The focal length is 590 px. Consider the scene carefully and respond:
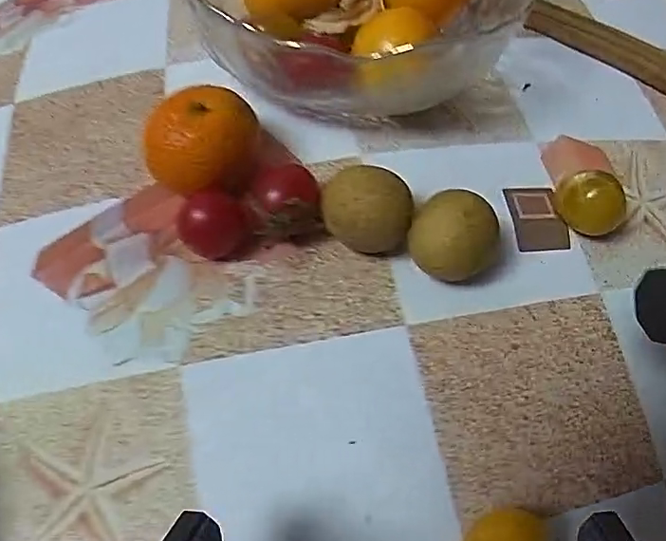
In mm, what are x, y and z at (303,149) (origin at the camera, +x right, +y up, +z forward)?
(-11, 42, 200)

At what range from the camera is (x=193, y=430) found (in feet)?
0.500

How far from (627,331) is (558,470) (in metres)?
0.053

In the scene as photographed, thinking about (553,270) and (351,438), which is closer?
(351,438)

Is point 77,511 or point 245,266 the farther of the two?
point 245,266

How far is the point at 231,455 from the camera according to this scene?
0.490 feet

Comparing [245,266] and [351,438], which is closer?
[351,438]

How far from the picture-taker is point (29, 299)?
17.1 cm

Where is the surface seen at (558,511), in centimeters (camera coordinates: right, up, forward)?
(6.2, -6.5, 14.2)

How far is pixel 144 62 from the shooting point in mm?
223

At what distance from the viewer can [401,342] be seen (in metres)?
0.166

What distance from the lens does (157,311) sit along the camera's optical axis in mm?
170

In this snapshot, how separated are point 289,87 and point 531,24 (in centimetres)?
12.8

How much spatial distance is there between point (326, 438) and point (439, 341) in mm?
44

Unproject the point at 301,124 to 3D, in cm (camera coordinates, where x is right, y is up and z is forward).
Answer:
(-1.2, 5.2, 20.6)

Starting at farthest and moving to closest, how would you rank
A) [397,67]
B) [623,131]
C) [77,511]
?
[623,131] → [397,67] → [77,511]

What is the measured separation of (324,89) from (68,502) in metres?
0.142

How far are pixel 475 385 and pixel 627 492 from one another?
0.056 meters

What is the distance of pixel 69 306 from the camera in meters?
0.170

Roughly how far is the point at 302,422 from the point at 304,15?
0.489ft

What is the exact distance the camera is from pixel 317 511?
14.2cm

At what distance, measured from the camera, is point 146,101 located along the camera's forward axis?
212 mm

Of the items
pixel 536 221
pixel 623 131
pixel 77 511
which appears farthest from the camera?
pixel 623 131
